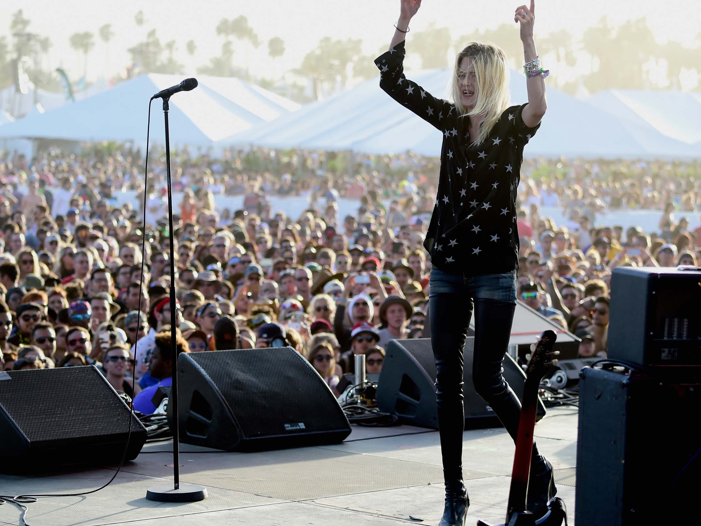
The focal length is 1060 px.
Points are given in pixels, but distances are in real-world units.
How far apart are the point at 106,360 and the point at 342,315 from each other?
9.33ft

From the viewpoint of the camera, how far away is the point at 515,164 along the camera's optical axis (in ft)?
12.3

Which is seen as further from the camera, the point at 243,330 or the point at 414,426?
the point at 243,330

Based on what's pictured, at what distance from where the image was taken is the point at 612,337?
3511 millimetres

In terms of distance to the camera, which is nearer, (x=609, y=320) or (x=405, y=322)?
(x=609, y=320)

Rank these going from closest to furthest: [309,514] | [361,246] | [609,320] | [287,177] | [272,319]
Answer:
[609,320] → [309,514] → [272,319] → [361,246] → [287,177]

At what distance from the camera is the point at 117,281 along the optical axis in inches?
462

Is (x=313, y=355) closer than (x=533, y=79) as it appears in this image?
No

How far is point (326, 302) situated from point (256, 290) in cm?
153

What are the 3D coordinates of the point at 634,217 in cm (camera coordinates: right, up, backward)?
(500, 79, -1858)

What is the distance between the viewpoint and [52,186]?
25983mm

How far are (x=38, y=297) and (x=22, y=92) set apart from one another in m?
45.9

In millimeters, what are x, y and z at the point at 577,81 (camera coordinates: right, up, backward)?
(15309, 12223, -71249)

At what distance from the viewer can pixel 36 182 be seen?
2480 centimetres

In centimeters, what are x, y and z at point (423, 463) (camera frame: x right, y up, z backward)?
(35, -97, -514)

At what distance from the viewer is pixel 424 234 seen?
17.1m

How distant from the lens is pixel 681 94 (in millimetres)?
26726

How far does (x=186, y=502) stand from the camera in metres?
4.26

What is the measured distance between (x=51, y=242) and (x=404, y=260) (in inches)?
190

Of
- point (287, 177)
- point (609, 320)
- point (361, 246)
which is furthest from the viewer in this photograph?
point (287, 177)

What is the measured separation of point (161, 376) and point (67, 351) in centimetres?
192

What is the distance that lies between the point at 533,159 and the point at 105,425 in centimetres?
4251

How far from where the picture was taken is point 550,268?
12427 mm
